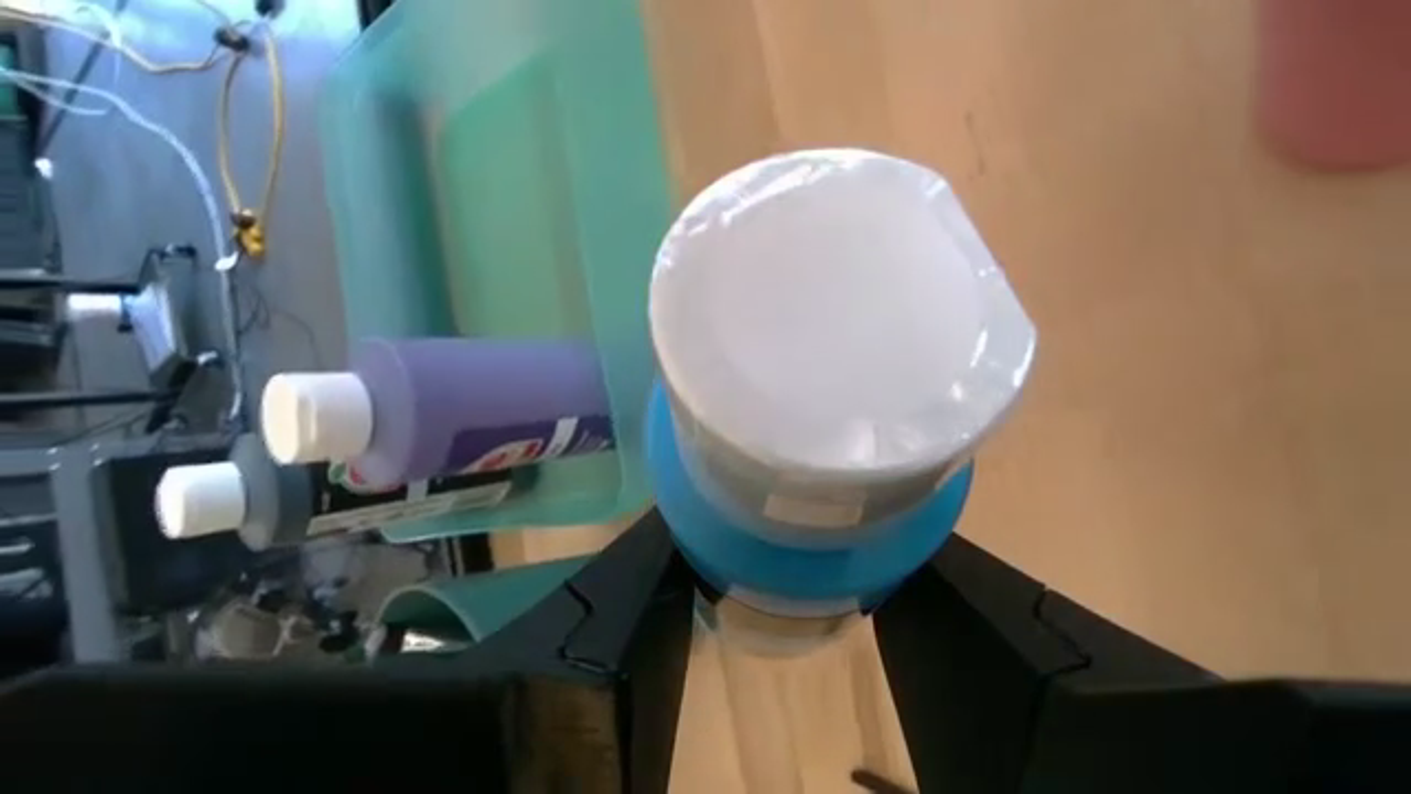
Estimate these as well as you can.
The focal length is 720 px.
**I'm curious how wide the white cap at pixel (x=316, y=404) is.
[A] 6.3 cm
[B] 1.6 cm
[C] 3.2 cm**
[C]

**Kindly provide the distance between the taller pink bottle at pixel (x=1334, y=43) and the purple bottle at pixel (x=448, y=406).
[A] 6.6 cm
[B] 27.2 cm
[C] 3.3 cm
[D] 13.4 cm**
[B]

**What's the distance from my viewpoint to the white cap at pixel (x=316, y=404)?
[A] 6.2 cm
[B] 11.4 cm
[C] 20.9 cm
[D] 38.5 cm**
[C]

